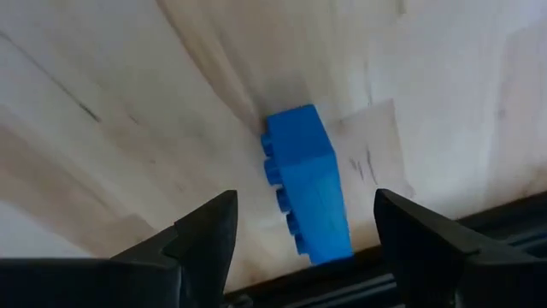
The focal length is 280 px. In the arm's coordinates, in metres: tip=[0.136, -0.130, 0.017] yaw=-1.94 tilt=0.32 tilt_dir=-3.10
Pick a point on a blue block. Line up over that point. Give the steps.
Blue block: pixel (301, 168)
Where the gripper would land: (304, 201)
Error right in the image ≈ -0.002 m
Error up in the image ≈ 0.017 m
Image right, in the arm's axes = (cos(yaw), sin(yaw)) = (cos(-1.94), sin(-1.94)) = (-0.361, -0.933)
Image up, in the arm's axes = (-sin(yaw), cos(yaw)) = (0.933, -0.361)
Move = error right × image right + error up × image up = -0.002 × (-0.361, -0.933) + 0.017 × (0.933, -0.361) = (0.017, -0.004) m
Target = tip + move = (0.136, -0.130) + (0.017, -0.004) = (0.153, -0.134) m
Distance to move = √(0.017² + (-0.004)²) = 0.017 m
Already lined up (within 0.02 m)? 0.017 < 0.02, so yes
